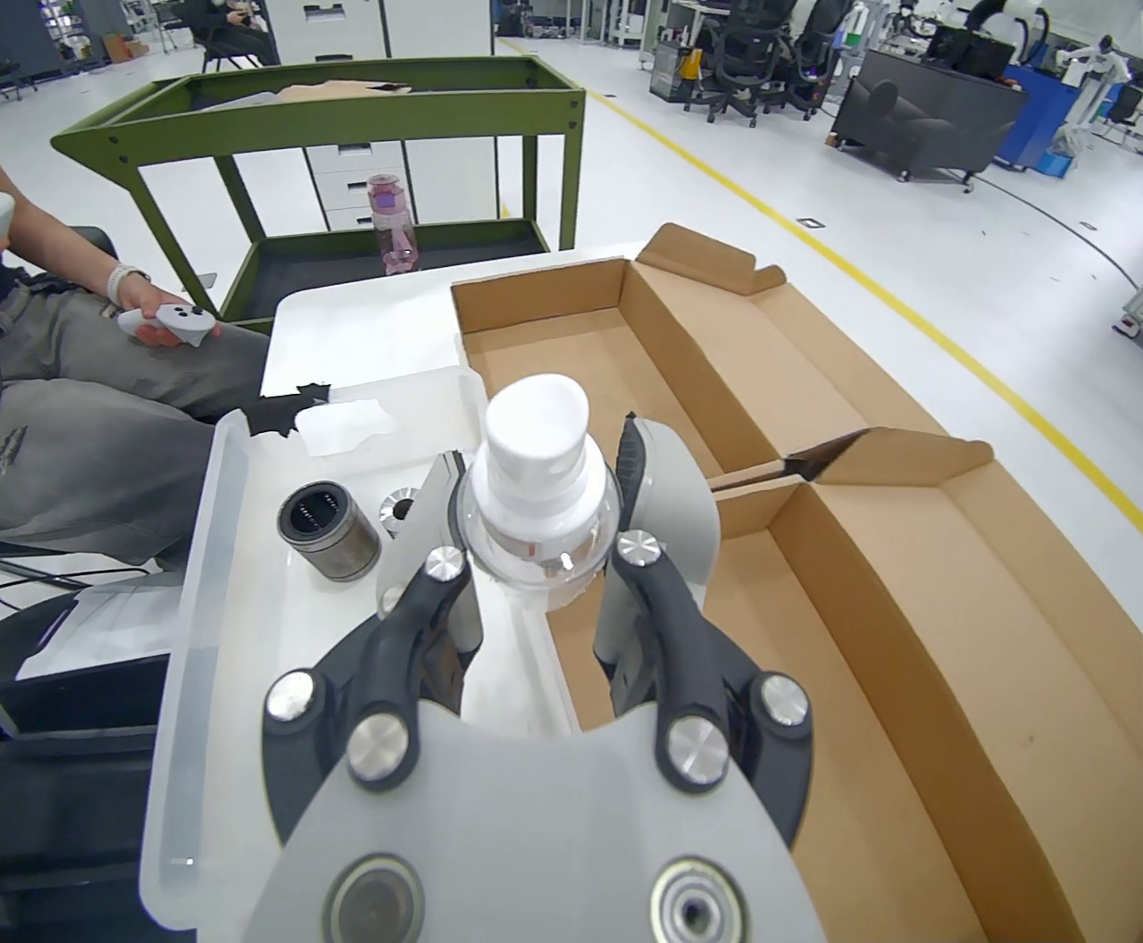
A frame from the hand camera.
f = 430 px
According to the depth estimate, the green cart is 21.4in from the camera.
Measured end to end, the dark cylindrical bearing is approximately 3.2in.
